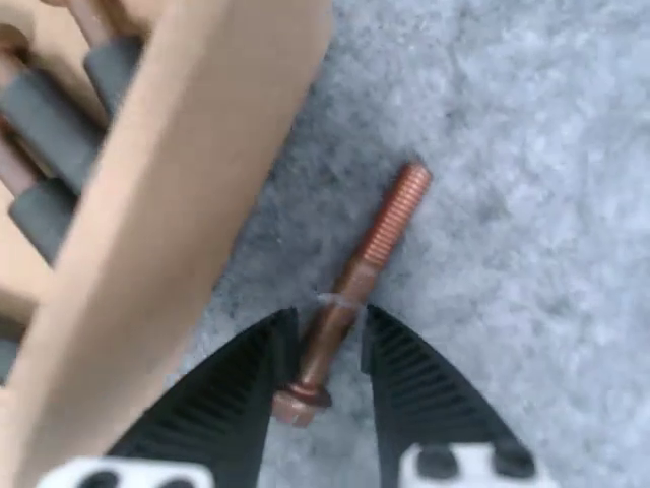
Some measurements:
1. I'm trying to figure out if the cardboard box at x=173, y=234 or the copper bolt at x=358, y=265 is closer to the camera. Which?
It looks like the cardboard box is nearer.
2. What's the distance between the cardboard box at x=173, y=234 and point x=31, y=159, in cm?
7.2 centimetres
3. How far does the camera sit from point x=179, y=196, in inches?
Point x=179, y=196 sits about 3.1 inches away.
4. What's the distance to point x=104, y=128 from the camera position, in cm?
Depth: 12.7 centimetres.
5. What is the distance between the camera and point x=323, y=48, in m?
0.114 metres or so.
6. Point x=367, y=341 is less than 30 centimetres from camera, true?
Yes
